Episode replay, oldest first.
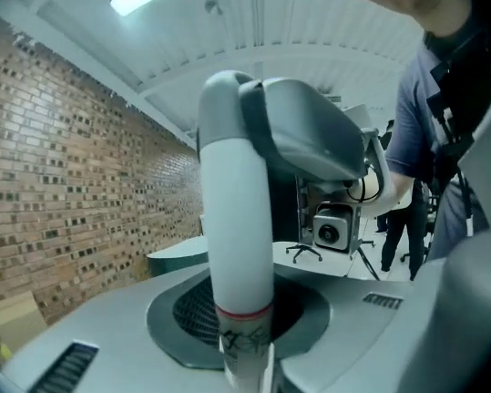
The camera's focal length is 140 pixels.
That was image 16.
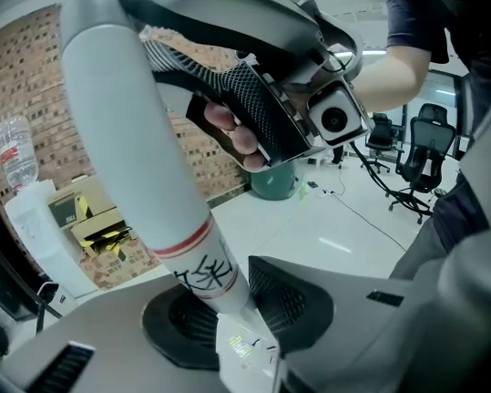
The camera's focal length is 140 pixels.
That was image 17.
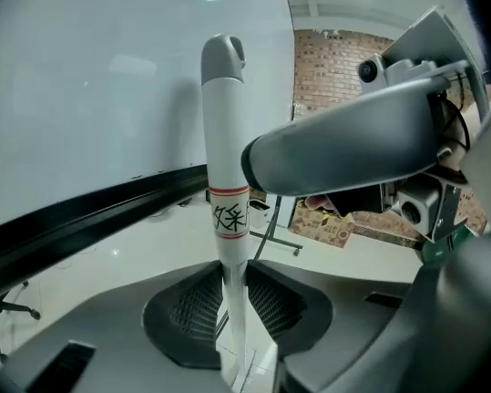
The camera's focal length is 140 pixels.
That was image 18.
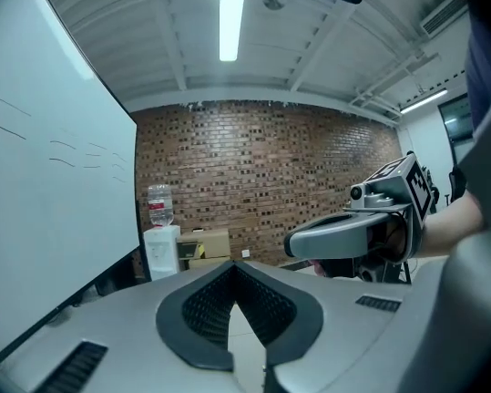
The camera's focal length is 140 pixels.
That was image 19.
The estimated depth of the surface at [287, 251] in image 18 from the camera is 1.17 m.
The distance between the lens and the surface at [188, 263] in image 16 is 1.19 m.
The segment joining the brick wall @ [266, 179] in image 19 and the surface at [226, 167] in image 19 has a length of 0.52 m.
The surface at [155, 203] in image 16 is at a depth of 1.55 m.
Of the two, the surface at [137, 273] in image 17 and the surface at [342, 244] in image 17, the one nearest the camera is the surface at [137, 273] in image 17.
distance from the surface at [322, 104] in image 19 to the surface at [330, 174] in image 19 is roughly 1.23 m
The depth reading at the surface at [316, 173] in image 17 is 2.32 m.
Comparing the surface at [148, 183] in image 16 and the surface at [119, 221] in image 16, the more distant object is the surface at [148, 183] in image 16.
